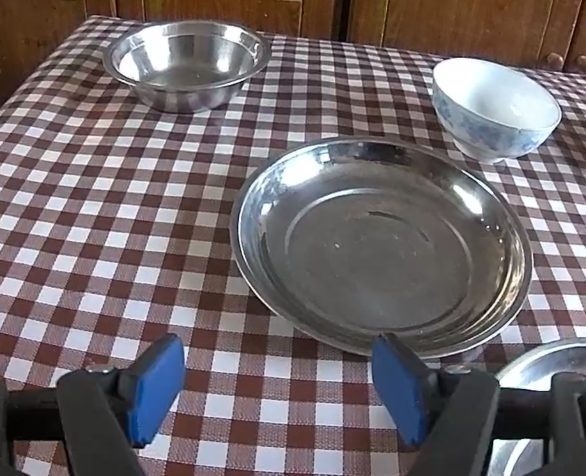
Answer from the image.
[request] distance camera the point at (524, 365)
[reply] 27.2 centimetres
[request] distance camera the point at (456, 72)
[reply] 47.7 centimetres
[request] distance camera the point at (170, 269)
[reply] 34.5 centimetres
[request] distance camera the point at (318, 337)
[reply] 28.4 centimetres
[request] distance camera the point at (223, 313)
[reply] 32.3 centimetres
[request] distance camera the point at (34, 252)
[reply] 33.8 centimetres
